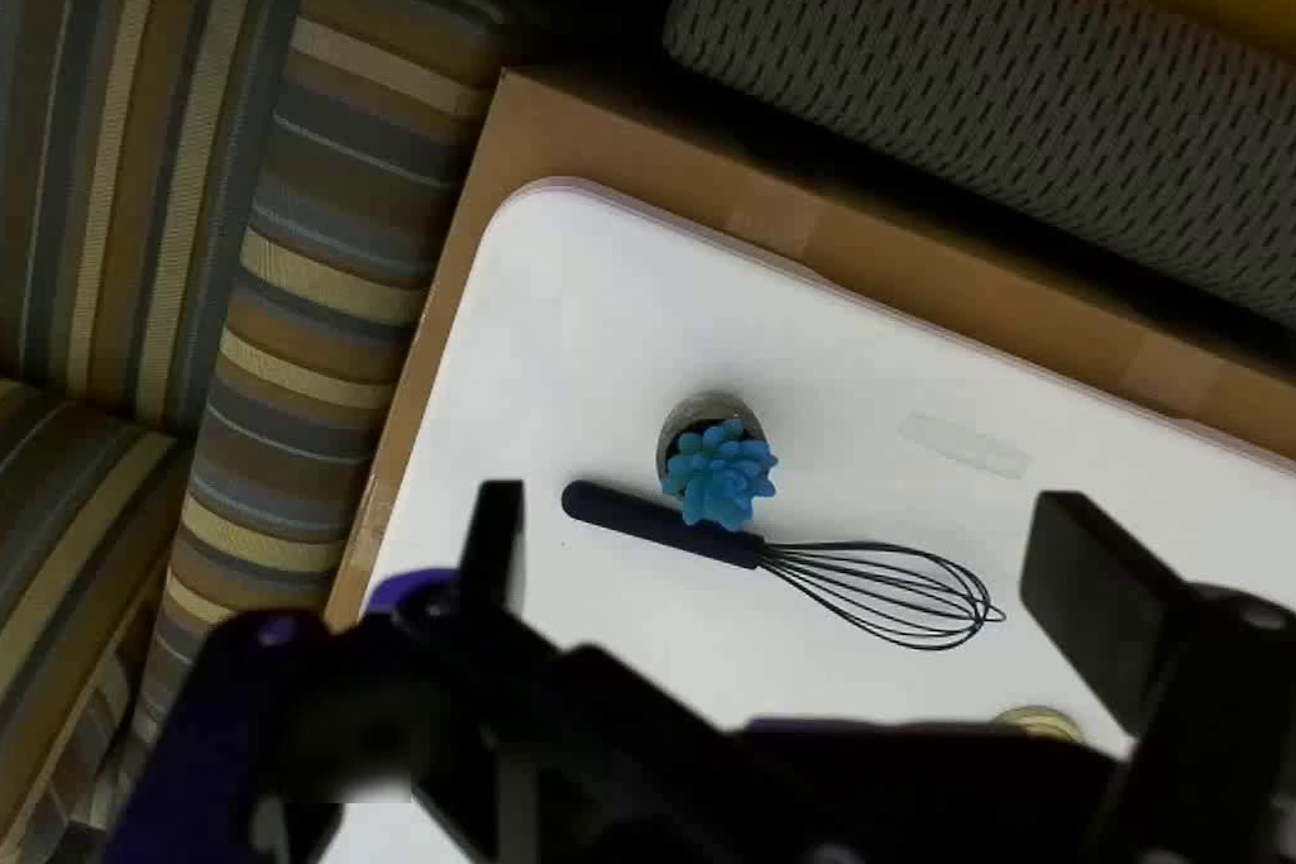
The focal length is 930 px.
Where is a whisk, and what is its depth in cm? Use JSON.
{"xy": [912, 600], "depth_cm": 59.1}
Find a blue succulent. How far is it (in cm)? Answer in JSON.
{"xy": [721, 463], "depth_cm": 48.2}
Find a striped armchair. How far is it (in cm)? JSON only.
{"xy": [137, 141], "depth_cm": 73.6}
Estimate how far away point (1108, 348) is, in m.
0.556
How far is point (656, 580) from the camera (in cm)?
59.6
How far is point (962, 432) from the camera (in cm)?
54.9
